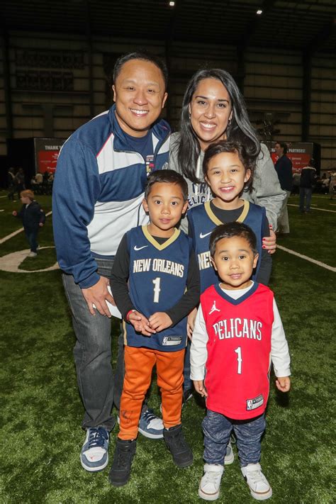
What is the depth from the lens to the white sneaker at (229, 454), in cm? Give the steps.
Edges: (230, 440), (227, 465)
Physical span across the view ≈ 14.4 cm
Span in pixels = √((230 − 227)² + (465 − 440)²) = 25 px
Focal length ≈ 400 px
Distance = focal length × physical span ÷ span in pixels = 400 × 14.4 ÷ 25 = 230.4 cm
